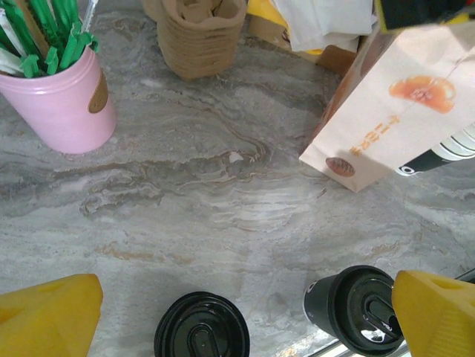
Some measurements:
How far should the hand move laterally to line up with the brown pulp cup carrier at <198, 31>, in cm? About 5.7 cm left, I think.
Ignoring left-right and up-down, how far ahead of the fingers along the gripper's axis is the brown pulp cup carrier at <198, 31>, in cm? About 32.8 cm along the axis.
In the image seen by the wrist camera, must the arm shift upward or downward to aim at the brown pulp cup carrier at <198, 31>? It's up.
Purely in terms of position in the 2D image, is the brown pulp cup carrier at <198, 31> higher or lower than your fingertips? The brown pulp cup carrier at <198, 31> is higher in the 2D image.
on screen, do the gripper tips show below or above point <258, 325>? The gripper tips appear above point <258, 325> in the picture.
